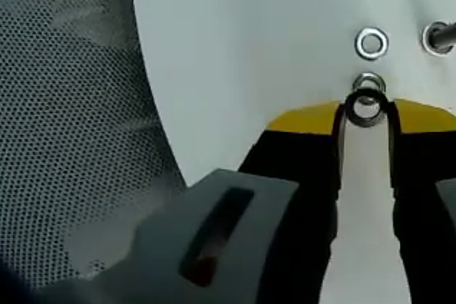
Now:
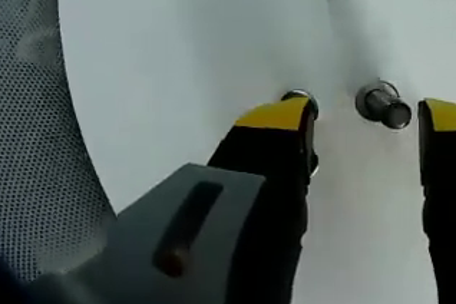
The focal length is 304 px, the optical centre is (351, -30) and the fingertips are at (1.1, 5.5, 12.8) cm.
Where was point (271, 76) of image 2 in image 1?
[347, 35]
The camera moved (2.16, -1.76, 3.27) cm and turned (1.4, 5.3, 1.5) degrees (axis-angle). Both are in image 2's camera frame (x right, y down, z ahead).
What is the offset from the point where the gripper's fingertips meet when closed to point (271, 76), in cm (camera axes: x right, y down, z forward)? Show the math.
In image 1: (347, 35)
Lens distortion: too large to triangulate
Depth ≈ 13.3 cm
Right of the camera ≈ -3.8 cm
Down from the camera ≈ 5.0 cm
From the fingertips = (right, down, depth) − fingertips = (-3.8, 5.0, 13.3) − (1.1, 5.5, 12.8) = (-4.9, -0.5, 0.5) cm
Would closing now pinch that exact spot? maybe
